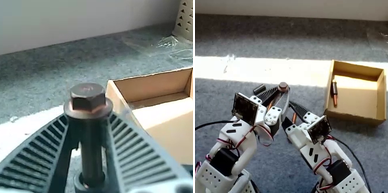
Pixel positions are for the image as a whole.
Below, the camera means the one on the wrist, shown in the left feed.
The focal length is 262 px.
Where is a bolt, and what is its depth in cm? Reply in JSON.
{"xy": [87, 98], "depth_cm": 9.8}
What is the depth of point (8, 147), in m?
0.321
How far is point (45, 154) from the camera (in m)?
0.098
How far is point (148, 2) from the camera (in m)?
0.611
